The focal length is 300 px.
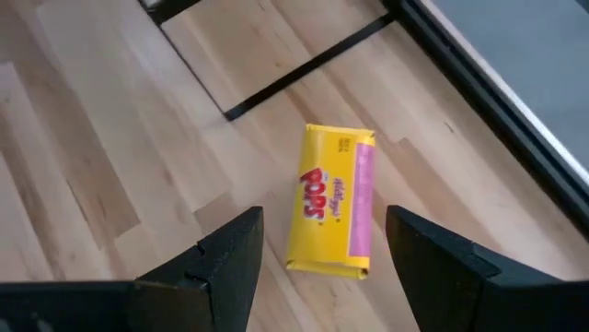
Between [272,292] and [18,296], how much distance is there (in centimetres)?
23.9

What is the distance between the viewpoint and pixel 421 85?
0.294 m

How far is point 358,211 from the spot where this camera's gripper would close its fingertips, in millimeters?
38

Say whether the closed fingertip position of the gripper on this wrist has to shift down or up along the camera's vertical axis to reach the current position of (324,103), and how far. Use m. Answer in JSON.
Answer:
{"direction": "up", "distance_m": 0.080}

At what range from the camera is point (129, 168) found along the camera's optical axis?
286 millimetres

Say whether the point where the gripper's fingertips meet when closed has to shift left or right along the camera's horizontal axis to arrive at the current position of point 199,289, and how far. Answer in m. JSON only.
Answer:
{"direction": "left", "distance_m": 0.030}

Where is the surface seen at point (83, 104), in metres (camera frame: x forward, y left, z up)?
(0.303, 0.222, 0.063)

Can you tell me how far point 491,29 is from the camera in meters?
1.161

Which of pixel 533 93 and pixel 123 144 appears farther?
pixel 533 93

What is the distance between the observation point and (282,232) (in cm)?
26.7

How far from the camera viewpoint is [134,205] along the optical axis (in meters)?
0.277

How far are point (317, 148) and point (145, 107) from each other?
0.228 metres

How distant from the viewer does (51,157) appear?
11.45 inches

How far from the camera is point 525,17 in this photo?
1.170m

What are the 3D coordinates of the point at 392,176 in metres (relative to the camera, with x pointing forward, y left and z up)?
(0.275, -0.085, -0.009)

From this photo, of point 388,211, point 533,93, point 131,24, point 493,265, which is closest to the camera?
point 493,265

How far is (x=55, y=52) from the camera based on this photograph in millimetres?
318

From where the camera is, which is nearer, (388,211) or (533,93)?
(388,211)

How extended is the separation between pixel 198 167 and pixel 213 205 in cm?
3.9

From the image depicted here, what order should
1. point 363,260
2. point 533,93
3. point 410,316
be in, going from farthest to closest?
1. point 533,93
2. point 410,316
3. point 363,260

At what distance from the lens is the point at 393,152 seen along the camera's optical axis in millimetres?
280

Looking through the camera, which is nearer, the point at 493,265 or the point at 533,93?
the point at 493,265

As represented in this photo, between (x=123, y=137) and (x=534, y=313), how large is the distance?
0.329m

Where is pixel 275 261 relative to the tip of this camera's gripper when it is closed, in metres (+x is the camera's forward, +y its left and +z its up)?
(0.152, 0.032, -0.065)

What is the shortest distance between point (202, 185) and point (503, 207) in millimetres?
274

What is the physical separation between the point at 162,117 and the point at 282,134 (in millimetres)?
122

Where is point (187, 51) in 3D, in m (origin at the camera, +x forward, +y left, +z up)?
(0.312, 0.119, 0.121)
